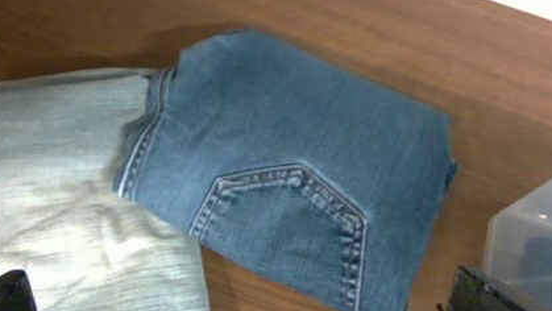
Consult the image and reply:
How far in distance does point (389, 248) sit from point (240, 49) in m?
0.213

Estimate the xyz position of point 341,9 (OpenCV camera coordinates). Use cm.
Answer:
(7.3, -16.4, 48.3)

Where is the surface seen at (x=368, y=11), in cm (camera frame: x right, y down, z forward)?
(10.3, -16.3, 48.7)

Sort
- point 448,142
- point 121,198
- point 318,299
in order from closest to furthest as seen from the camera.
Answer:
point 121,198 < point 318,299 < point 448,142

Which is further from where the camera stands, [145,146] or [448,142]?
[448,142]

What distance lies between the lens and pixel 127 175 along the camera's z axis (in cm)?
31.7

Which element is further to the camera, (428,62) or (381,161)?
(428,62)

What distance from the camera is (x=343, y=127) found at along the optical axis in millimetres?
359

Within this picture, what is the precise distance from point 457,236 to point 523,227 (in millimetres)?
59

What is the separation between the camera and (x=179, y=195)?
0.319 metres

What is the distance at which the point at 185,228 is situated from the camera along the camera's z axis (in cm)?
32.1

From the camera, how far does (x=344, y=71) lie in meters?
0.411

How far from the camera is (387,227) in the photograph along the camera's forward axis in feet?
1.052

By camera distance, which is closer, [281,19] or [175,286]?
[175,286]

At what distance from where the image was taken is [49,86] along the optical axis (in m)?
0.338

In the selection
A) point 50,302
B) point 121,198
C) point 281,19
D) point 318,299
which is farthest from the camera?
point 281,19

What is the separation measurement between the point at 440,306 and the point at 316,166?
0.525 feet

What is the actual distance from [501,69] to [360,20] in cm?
16.1

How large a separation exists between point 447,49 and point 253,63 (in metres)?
0.232

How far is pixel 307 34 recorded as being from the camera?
0.462 metres

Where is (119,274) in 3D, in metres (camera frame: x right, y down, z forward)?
(-0.116, 0.088, 0.309)

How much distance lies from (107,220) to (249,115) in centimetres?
13.9

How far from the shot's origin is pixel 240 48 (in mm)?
391
